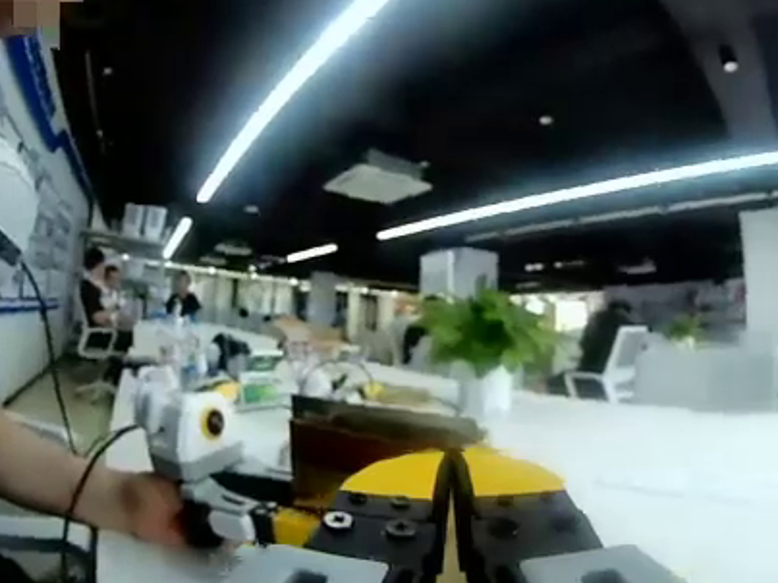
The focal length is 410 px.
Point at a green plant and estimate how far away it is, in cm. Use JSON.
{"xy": [483, 333], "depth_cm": 97.2}
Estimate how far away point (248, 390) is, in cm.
82.7
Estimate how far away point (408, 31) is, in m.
2.410
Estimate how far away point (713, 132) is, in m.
3.085
